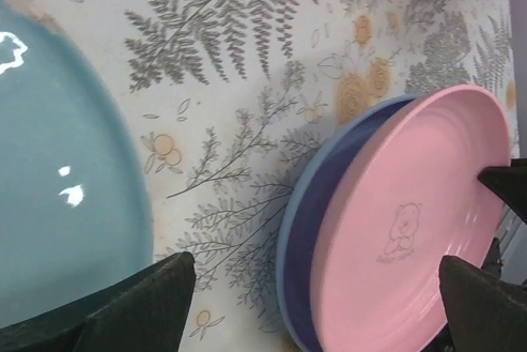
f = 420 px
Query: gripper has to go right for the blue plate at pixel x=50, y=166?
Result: No
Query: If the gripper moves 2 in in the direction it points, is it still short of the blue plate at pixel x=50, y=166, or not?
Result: No
